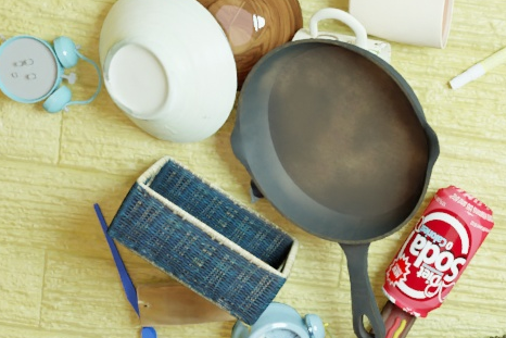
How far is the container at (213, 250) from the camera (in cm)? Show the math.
Edges: (129, 189), (282, 286)
True size across the line of sight ≈ 19.8 cm
Apparent size = √((282 − 129)² + (286 − 189)²) = 181 px
Focal length ≈ 1000 px
Depth = focal length × true size / apparent size = 1000 × 19.8 / 181 = 109.4 cm
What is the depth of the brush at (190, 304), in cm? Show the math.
Edges: (140, 322), (233, 318)
True size across the line of sight ≈ 10.8 cm
Apparent size = √((233 − 140)² + (322 − 318)²) = 93 px
Depth = focal length × true size / apparent size = 1000 × 10.8 / 93 = 116.1 cm
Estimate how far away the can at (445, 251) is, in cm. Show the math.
Edges: (473, 196), (400, 309)
True size across the line of sight ≈ 15.2 cm
Apparent size = √((473 − 400)² + (309 − 196)²) = 135 px
Depth = focal length × true size / apparent size = 1000 × 15.2 / 135 = 112.6 cm
